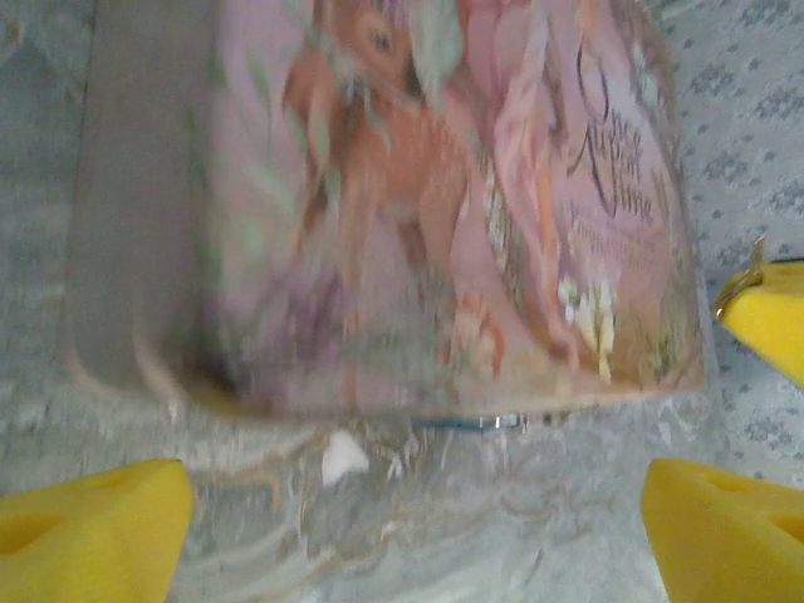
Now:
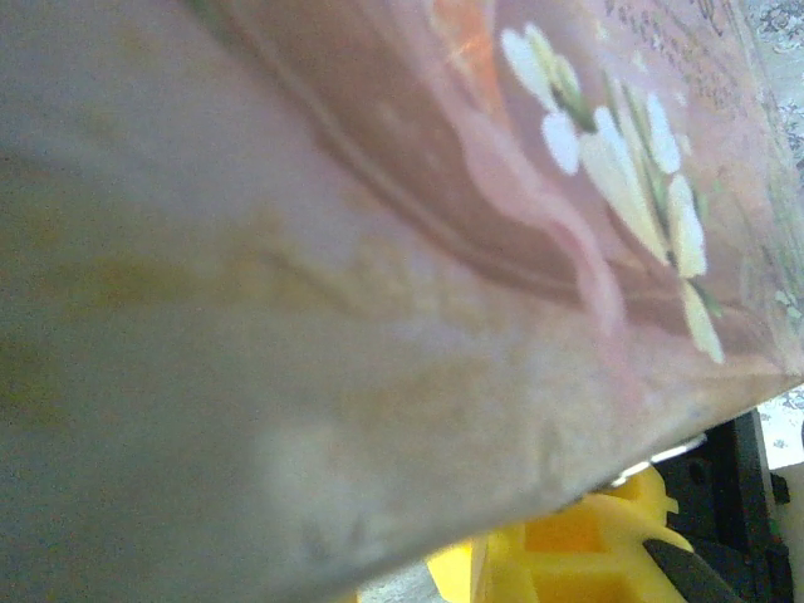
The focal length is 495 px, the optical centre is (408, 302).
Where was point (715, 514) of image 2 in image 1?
out of view
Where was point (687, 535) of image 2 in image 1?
out of view
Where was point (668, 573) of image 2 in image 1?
on the gripper
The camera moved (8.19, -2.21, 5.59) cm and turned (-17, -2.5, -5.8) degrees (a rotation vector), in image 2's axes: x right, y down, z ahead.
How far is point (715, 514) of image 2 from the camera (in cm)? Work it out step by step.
Match in image 1: out of view, so can't triangulate
Depth by eye ~ 12.3 cm
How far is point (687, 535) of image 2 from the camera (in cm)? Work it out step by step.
Match in image 1: out of view, so can't triangulate
Depth by eye ~ 11.7 cm
